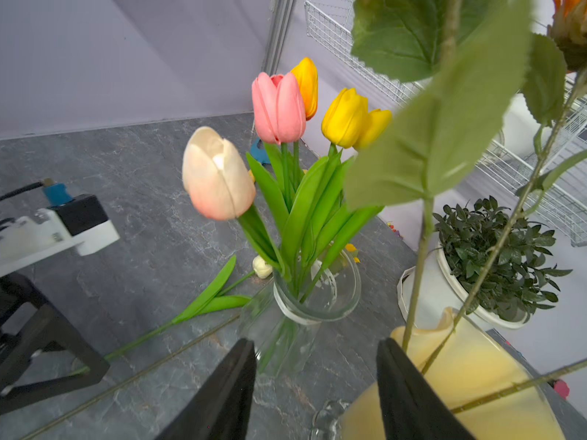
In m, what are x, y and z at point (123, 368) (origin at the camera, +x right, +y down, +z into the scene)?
(-0.192, 0.157, 0.303)

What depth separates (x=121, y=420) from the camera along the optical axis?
0.278m

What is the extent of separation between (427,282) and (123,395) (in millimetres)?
439

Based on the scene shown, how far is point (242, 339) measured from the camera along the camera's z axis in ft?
0.312

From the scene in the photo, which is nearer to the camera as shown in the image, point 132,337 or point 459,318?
point 459,318

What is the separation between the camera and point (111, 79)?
0.519 meters

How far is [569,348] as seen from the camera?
1.452 feet

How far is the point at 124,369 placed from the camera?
0.303 m

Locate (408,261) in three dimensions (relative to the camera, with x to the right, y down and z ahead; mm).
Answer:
(275, 90, 566)

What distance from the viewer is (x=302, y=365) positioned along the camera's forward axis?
1.130 ft

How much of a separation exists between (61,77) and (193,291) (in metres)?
0.439

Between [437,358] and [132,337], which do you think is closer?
[437,358]

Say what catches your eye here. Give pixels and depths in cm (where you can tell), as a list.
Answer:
- white tulip bud [262,267]
- pink tulip [278,108]: 15.7 cm
- yellow tulip [344,118]: 20.2 cm
- clear vase [316,301]
- cream tulip [217,175]: 12.6 cm
- orange-yellow tulip [305,87]

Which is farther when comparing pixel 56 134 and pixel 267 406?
pixel 56 134

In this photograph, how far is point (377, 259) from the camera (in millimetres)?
537

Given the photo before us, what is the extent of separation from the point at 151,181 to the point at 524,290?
2.069 ft

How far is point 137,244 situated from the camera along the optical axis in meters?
0.396

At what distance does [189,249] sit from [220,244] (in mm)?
49
